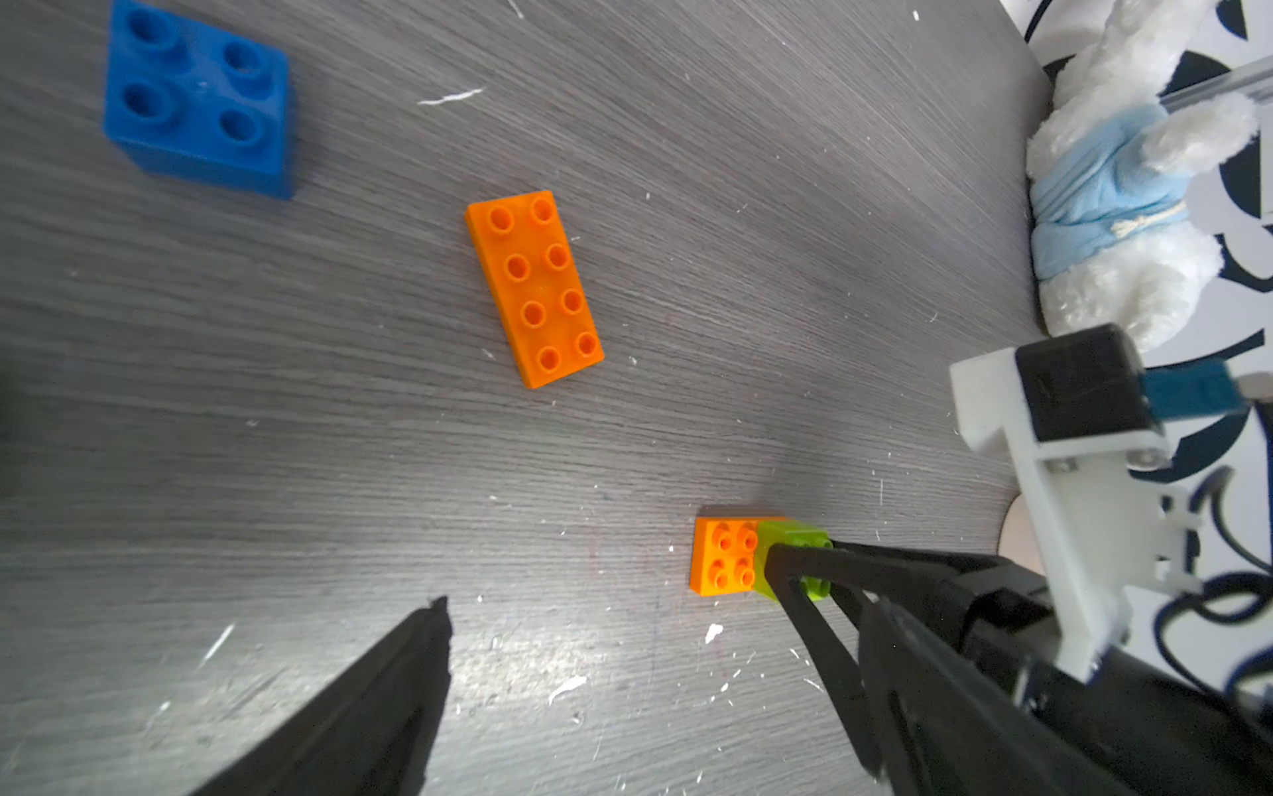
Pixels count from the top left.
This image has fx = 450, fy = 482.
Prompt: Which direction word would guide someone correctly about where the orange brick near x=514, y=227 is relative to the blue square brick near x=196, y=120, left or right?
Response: right

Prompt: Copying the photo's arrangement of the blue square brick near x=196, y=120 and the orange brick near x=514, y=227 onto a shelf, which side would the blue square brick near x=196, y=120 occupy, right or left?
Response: left

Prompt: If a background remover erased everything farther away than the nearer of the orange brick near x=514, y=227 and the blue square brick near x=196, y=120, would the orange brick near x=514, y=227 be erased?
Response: yes

